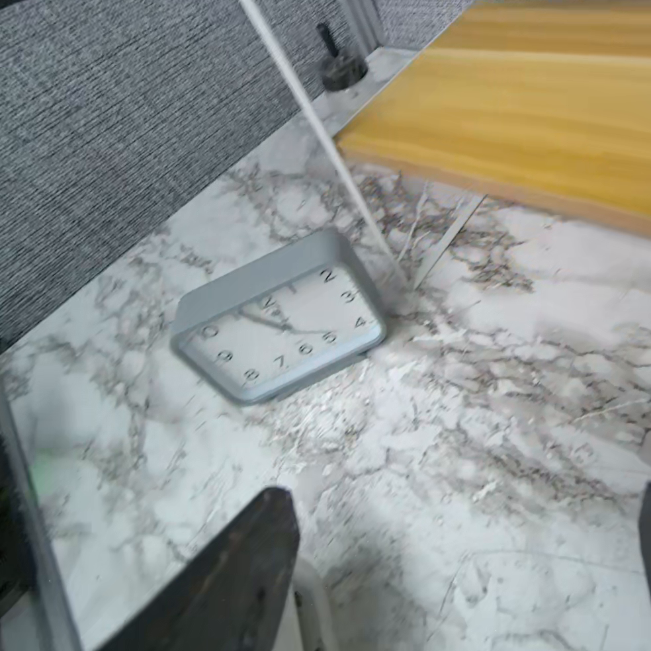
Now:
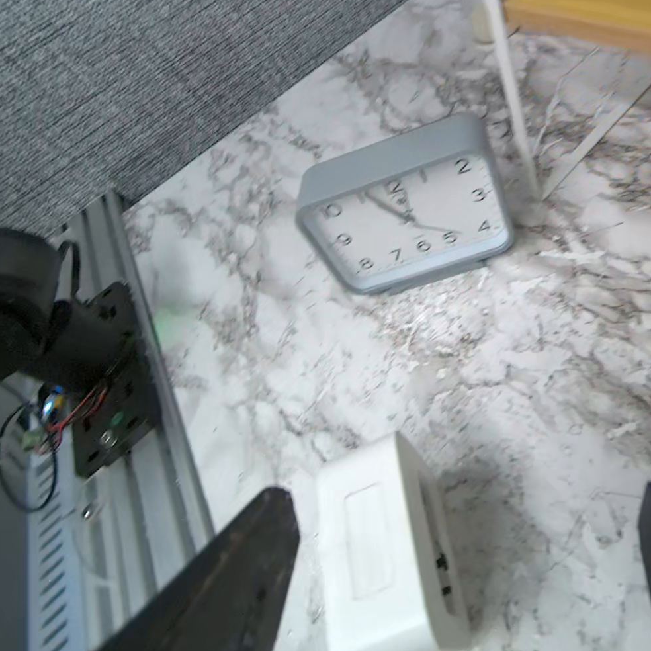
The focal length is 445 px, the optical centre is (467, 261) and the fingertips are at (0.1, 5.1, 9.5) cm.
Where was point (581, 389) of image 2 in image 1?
[451, 460]
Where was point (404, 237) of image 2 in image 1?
[285, 345]
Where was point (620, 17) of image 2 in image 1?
[423, 153]
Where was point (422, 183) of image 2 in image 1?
[292, 295]
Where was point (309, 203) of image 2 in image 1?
[184, 329]
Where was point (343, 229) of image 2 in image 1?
[223, 347]
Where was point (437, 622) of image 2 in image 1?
out of view
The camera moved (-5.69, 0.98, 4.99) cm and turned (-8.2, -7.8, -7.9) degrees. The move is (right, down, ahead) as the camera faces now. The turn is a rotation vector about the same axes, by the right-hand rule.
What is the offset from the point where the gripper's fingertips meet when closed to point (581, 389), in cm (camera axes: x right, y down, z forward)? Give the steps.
Same point in image 1: (451, 460)
Lens distortion: small
Without the rotation = (451, 460) rotated by (8.2, 7.8, 7.9) degrees = (489, 388)
Shift in x = 489 - 581 = -92 px
Pixels from centre = 489 - 467 = 22 px
Depth = (focal length × move right - pixels from centre × move ahead) / shift = (445 × (-5.69) - 22 × 4.99) / (-92) = (-2532.05 - 109.78) / (-92) = -2641.83 / (-92) = 28.7 cm
Right of the camera ≈ 7.4 cm
Down from the camera ≈ 7.7 cm
Offset = (right, down, depth) - fingertips = (7.4, 7.7, 28.7) - (0.1, 5.1, 9.5) = (7.3, 2.6, 19.2) cm
If I closed now, would that point be between the fingertips? no
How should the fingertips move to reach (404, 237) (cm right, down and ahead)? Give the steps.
Same point in image 1: (285, 345)
Lens distortion: small
Without the rotation = (285, 345) rotated by (8.2, 7.8, 7.9) degrees = (349, 258)
Shift in x = 349 - 404 = -55 px
Pixels from centre = 349 - 467 = -118 px
Depth = (focal length × move right - pixels from centre × move ahead) / shift = (445 × (-5.69) - (-118) × 4.99) / (-55) = (-2532.05 - (-588.82)) / (-55) = -1943.23 / (-55) = 35.3 cm
Right of the camera = (x - centre x) × depth / focal length = (404 - 467) × 35.3 / 445 = -5.0 cm
Down from the camera = (y - centre y) × depth / focal length = (237 - 261) × 35.3 / 445 = -1.9 cm
Offset = (right, down, depth) - fingertips = (-5.0, -1.9, 35.3) - (0.1, 5.1, 9.5) = (-5.1, -7.0, 25.8) cm
If I closed now, would that point be between the fingertips? no
